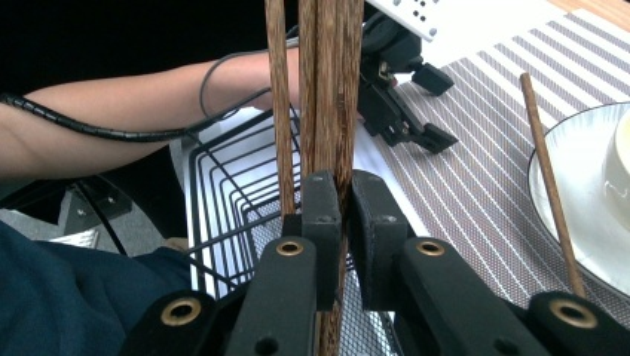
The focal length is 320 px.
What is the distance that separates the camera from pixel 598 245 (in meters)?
0.23

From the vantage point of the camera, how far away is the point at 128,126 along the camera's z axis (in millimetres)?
315

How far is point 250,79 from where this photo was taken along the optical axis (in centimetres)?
29.8

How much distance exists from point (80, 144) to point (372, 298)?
34.0 cm

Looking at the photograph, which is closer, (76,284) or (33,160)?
(76,284)

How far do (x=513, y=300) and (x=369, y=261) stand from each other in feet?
0.71

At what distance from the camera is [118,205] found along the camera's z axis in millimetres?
1279

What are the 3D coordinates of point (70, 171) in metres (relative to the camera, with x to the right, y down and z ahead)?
(-0.250, -0.007, 0.329)

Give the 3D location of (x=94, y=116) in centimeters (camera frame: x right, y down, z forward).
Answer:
(-21.2, -5.9, 30.9)

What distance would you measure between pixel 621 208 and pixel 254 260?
0.28m

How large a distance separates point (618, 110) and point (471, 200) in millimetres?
139

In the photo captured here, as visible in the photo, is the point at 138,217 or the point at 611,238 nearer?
the point at 611,238

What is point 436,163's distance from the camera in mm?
315

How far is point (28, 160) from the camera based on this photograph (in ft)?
1.01

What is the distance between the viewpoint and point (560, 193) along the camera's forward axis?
0.852 ft

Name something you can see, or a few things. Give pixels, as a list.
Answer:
- brown stick (342, 95)

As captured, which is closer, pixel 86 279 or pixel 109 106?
pixel 86 279

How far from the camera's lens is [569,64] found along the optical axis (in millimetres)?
342
